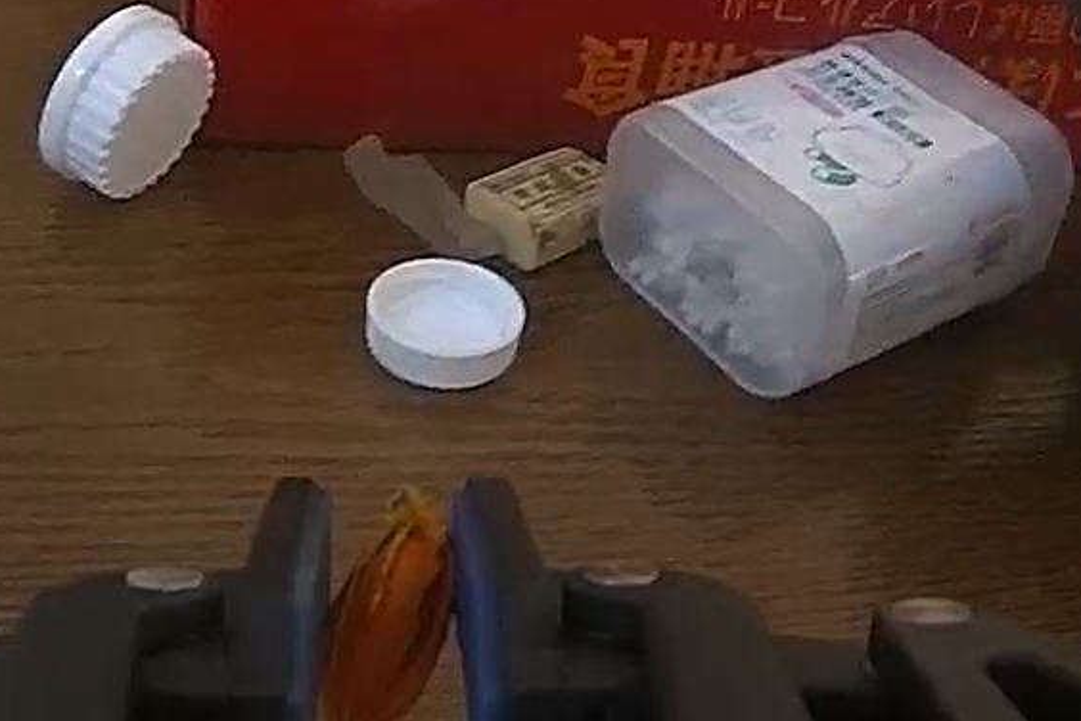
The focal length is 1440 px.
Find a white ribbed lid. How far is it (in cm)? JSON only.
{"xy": [121, 116], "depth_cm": 28.9}
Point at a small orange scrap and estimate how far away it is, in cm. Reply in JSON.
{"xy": [388, 618], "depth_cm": 12.9}
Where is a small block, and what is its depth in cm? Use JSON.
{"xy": [537, 202], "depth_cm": 30.4}
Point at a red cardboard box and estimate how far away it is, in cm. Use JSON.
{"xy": [483, 2], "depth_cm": 31.5}
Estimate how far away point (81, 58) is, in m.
0.290
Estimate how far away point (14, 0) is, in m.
0.392
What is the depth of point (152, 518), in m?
0.235
